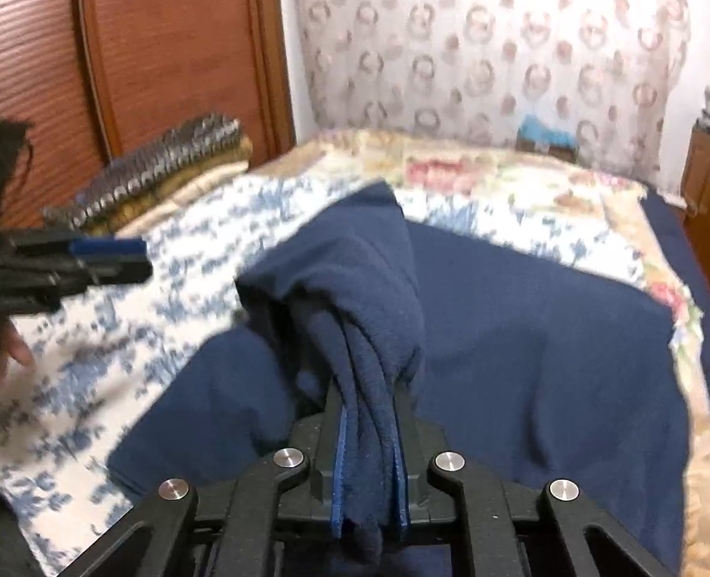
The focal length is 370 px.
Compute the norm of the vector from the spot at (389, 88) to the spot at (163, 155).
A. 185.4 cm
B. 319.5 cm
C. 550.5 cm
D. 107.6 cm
A
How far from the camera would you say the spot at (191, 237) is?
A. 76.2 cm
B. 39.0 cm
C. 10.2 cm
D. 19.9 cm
B
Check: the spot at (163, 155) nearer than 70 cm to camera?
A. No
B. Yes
B
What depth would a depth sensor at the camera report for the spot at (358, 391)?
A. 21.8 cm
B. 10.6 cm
B
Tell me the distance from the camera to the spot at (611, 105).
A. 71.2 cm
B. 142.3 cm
B
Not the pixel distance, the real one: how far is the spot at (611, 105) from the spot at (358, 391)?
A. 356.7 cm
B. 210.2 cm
B
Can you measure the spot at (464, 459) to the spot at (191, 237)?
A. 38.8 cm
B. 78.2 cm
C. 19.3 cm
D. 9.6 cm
A
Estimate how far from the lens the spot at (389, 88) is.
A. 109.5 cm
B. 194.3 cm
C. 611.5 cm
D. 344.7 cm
B
